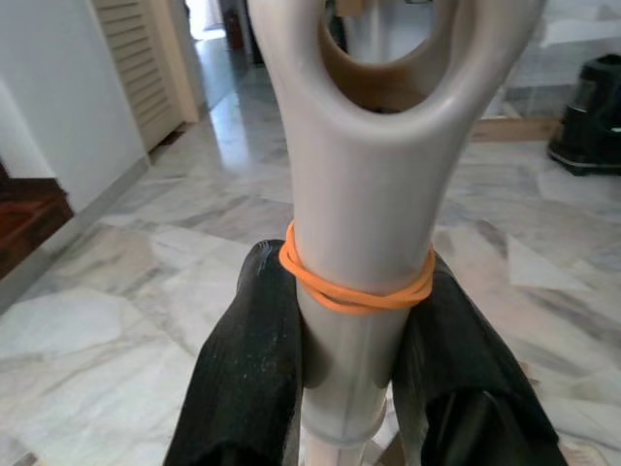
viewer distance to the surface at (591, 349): 92 centimeters
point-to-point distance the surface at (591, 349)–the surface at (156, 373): 104 centimeters
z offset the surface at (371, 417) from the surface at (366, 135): 4 centimeters
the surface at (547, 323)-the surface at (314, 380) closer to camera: The surface at (314, 380)
